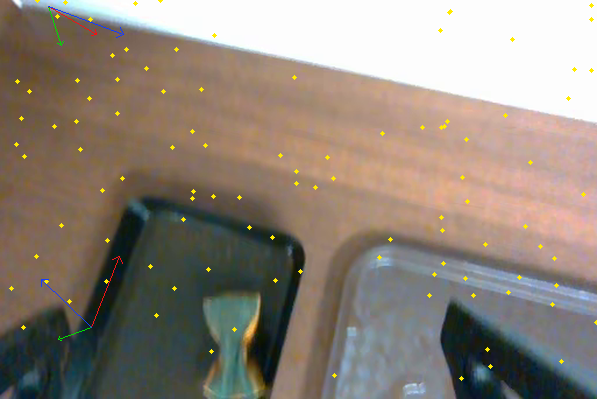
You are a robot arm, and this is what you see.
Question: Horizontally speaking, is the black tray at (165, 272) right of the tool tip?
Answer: Nope

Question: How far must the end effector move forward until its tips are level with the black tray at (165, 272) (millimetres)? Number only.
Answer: 249

